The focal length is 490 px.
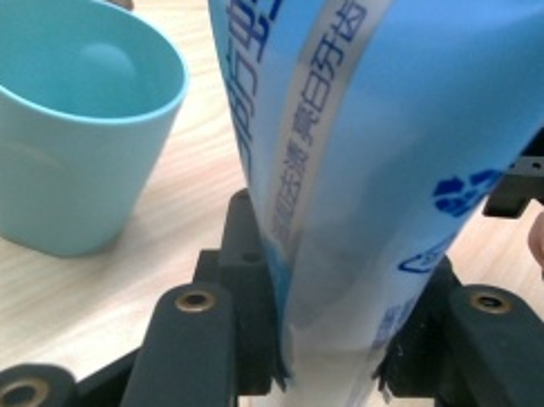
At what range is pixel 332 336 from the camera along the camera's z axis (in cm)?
7.5

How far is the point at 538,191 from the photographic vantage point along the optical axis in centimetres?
20.5

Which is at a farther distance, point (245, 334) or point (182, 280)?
point (182, 280)

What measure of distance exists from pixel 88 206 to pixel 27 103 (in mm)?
61

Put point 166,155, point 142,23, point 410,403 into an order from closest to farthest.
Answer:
1. point 142,23
2. point 410,403
3. point 166,155

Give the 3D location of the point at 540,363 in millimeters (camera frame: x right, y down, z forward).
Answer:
(34, 20, 61)

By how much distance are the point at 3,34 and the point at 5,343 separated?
0.439 feet

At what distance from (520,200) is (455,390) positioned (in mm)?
162

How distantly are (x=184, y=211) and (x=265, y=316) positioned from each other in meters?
0.225

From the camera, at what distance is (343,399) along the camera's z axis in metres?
0.084

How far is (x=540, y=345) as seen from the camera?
0.210 feet

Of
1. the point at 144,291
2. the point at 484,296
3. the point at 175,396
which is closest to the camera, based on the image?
the point at 175,396

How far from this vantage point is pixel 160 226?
0.283m

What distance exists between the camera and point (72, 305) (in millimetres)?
232

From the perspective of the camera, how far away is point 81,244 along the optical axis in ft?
0.790

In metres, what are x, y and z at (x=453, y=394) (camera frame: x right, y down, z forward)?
(0.028, 0.030, 0.077)

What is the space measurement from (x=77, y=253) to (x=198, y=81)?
192 mm

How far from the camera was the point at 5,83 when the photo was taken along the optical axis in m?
0.221

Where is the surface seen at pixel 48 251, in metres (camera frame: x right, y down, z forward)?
(-0.111, 0.024, 0.241)

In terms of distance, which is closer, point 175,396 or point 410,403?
point 175,396

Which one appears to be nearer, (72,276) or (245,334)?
(245,334)

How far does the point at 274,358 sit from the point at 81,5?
0.204 meters

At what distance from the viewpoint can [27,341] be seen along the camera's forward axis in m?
0.214
